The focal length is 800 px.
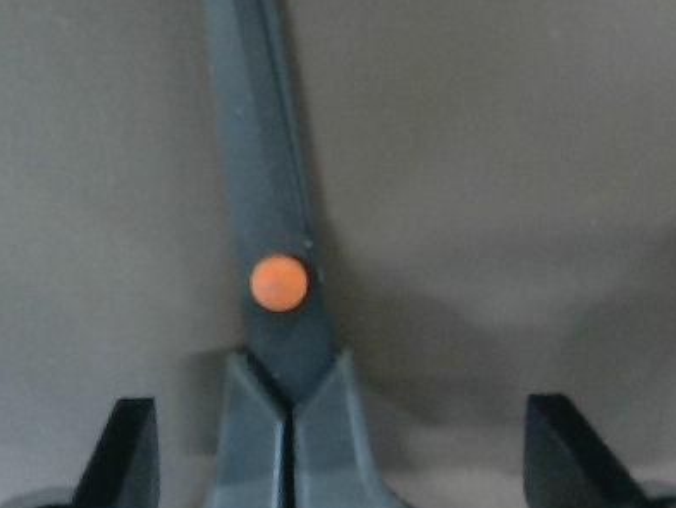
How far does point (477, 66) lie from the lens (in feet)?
0.444

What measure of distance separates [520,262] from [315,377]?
4.2 centimetres

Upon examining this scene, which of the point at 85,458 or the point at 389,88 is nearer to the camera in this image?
the point at 389,88

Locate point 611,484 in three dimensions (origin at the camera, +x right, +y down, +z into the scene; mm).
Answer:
(41, 35, 126)

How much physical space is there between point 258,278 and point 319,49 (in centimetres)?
4.2

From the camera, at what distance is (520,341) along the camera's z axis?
0.489ft

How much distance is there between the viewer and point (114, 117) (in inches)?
5.48

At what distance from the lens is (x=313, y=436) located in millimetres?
142

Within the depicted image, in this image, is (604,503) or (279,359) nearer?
(604,503)

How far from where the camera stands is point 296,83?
137 mm

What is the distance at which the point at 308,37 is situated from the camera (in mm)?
135

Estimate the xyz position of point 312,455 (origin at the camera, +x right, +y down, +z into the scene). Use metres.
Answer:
(-0.005, 0.035, 0.142)

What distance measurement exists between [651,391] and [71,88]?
11.8cm

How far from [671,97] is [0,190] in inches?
4.70

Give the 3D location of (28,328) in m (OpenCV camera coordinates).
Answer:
(-0.060, 0.014, 0.151)

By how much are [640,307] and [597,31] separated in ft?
0.162

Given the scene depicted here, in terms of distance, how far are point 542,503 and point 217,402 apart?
6.2 cm

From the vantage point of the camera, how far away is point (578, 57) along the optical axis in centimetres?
13.5

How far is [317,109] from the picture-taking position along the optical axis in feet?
0.453

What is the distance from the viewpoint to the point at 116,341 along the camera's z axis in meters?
0.151

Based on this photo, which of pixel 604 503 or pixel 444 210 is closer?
pixel 604 503
